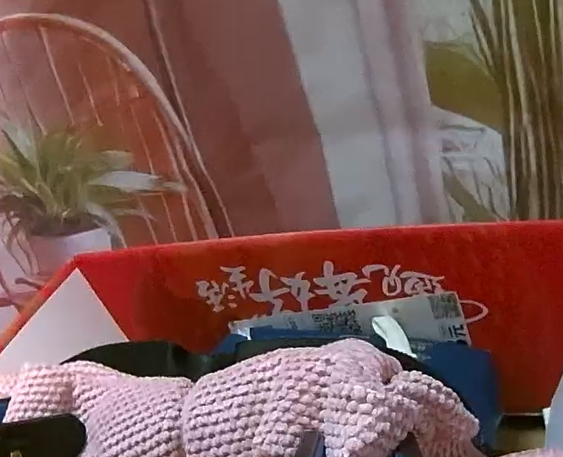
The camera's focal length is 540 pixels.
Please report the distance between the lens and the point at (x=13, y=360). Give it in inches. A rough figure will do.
11 inches.

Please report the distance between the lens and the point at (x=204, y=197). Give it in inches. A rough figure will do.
20 inches.

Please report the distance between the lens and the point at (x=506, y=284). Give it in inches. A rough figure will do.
9 inches.

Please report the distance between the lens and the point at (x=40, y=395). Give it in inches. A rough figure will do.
7 inches.

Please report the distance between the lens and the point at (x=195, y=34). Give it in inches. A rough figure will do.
16 inches.

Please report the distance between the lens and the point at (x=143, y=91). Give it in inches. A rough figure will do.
18 inches.

